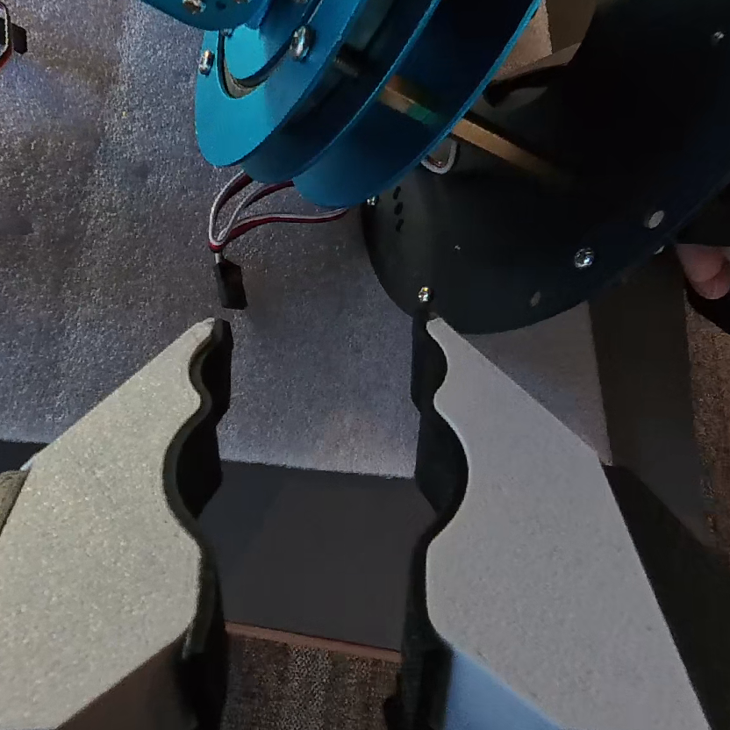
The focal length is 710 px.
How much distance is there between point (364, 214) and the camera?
245mm

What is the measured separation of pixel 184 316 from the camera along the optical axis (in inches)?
8.27

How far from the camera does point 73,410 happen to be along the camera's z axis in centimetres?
18.9

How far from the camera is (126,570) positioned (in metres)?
0.077

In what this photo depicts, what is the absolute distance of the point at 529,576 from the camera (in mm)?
78

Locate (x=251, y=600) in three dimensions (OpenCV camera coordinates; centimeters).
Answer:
(-3.1, 6.3, 18.5)

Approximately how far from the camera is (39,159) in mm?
219

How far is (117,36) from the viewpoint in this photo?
9.73 inches

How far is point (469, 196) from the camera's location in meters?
0.196

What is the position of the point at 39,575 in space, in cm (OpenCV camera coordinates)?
(-3.7, 2.3, 7.6)

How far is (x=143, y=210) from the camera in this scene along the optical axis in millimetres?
221
